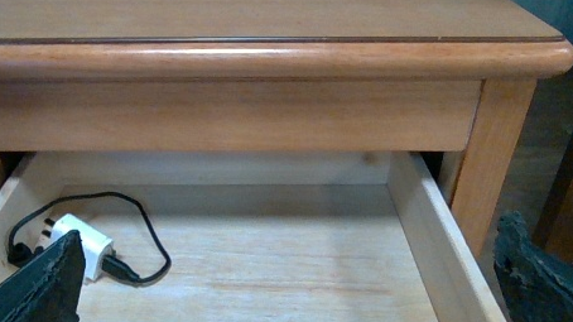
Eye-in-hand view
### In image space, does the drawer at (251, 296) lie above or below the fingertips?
below

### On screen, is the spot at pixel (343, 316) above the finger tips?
no

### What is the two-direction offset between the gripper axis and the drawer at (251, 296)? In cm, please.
0.1 to the right, then 23.5 down

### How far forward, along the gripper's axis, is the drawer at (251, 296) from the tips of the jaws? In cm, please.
19.7

